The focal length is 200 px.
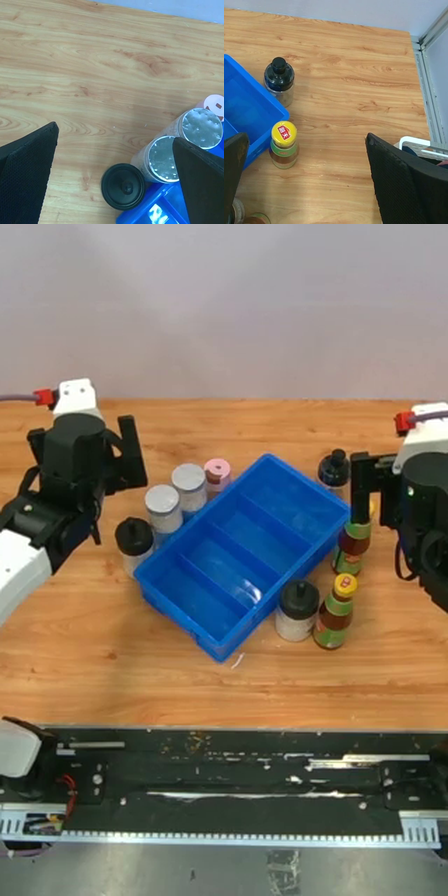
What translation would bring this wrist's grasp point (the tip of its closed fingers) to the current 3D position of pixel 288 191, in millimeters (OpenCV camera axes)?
(-73, 144, 253)

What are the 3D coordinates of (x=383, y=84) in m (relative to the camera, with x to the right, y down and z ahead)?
(0.127, -0.074, 0.559)

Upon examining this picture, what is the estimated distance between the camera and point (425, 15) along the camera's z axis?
0.605 metres

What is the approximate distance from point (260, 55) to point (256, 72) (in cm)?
5.5

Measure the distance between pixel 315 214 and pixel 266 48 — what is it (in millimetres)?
418

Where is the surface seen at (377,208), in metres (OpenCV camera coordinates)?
(0.086, 0.201, 0.432)

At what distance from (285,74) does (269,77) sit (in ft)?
0.103

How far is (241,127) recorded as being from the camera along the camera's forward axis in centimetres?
42.3

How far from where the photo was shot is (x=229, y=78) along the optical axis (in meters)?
0.447

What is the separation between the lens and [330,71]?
536mm

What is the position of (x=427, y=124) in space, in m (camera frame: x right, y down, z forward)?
(0.232, 0.032, 0.543)

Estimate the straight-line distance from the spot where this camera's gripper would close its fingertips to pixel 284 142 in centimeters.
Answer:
11.2

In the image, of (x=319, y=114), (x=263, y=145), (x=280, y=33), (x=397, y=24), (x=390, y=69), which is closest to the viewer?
(x=263, y=145)

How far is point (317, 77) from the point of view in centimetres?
52.0

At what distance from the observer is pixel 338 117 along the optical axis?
491 mm

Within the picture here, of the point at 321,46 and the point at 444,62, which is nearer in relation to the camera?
the point at 321,46

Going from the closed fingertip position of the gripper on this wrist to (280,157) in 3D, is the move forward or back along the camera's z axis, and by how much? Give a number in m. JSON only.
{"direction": "forward", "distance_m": 0.159}

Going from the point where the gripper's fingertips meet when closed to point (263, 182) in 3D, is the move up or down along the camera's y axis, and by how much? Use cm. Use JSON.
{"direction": "down", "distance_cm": 12.6}

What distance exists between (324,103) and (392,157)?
15.80 inches

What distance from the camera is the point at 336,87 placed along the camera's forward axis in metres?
0.521

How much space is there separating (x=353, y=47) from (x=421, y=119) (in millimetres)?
270

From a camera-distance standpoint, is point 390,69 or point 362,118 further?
point 390,69

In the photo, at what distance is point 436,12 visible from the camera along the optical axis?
601 millimetres

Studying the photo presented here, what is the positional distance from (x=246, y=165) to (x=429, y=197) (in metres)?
0.385

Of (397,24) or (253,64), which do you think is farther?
(397,24)

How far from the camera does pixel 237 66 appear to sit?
387 millimetres

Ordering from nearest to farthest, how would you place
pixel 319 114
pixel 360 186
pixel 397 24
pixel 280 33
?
pixel 360 186, pixel 319 114, pixel 280 33, pixel 397 24
